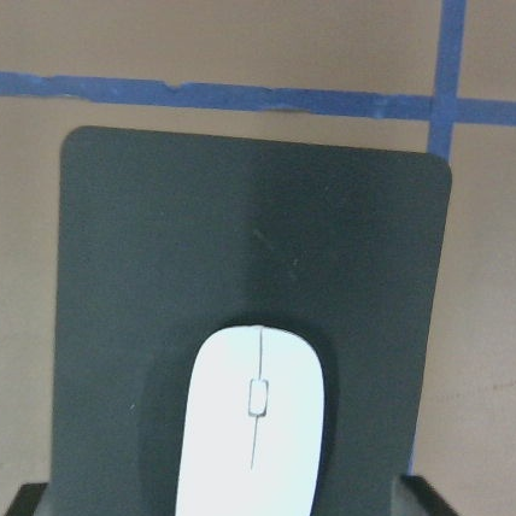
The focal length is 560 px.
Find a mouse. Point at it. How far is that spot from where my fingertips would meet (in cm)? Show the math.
Where the fingertips would meet: pixel (219, 495), depth ≈ 16.0 cm
Mouse: pixel (248, 470), depth ≈ 22.9 cm
Ahead = object depth − fingertip depth = 22.9 − 16.0 = 6.9 cm
Right of the fingertips ≈ 1.7 cm
Down from the fingertips ≈ 1.6 cm
Distance = √(ahead² + right² + down²) = √(6.9² + 1.7² + 1.6²) = 7.3 cm
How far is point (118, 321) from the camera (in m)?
0.243
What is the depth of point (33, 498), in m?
0.134
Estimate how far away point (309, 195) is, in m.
0.234
